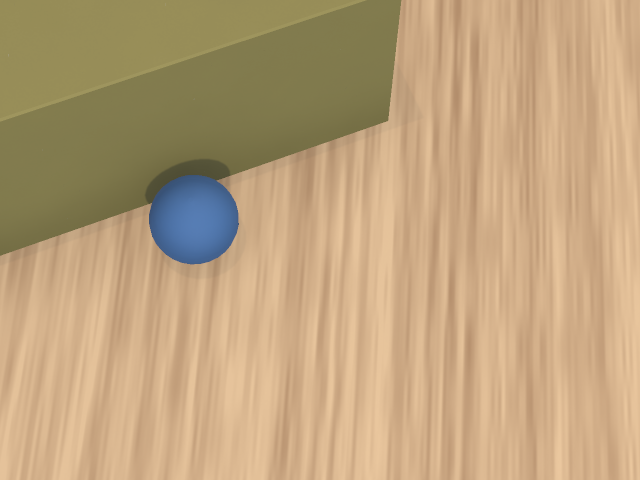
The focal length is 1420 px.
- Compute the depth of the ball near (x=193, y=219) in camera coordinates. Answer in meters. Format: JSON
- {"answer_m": 0.535}
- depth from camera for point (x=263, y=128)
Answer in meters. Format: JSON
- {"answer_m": 0.554}
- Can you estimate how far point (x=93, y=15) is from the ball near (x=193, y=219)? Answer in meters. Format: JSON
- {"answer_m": 0.086}
